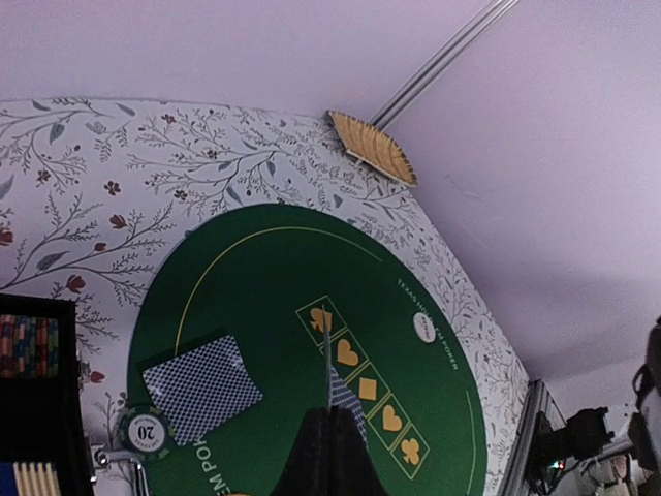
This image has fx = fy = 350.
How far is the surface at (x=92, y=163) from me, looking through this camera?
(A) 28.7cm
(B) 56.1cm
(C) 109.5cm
A
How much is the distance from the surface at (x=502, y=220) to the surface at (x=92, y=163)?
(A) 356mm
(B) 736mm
B
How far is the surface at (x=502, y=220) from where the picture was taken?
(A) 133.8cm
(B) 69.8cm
B
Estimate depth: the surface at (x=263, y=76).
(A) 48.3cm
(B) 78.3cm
A
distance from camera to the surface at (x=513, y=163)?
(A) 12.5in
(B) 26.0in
B
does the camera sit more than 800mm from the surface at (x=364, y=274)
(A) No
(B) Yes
A
